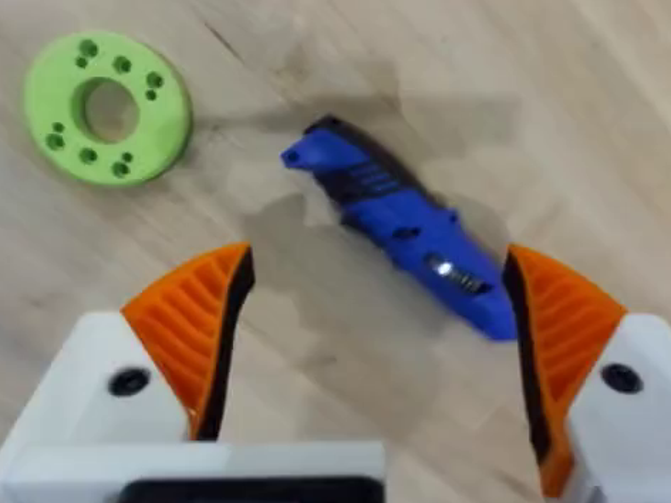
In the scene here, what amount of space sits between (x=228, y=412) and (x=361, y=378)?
0.101 m

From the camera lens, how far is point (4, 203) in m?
0.337

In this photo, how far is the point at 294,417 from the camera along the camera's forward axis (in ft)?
1.296

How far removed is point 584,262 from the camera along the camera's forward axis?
391 millimetres

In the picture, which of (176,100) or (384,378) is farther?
(384,378)

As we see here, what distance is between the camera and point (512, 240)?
0.381m

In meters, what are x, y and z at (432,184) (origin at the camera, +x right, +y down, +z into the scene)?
(0.069, -0.048, 0.364)

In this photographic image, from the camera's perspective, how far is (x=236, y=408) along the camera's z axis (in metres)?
0.388

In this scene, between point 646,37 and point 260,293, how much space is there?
0.329m

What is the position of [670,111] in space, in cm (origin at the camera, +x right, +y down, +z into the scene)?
(24.8, -10.4, 37.1)

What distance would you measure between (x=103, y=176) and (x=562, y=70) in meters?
0.311

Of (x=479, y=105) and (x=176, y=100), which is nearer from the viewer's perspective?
(x=176, y=100)

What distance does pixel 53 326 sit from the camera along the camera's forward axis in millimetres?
359

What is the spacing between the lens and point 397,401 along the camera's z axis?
40.2 centimetres

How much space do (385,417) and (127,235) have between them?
0.758 feet

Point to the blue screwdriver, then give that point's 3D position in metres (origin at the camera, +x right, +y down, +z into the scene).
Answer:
[400,229], at (0.041, -0.014, 0.326)

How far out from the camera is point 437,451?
1.365 feet
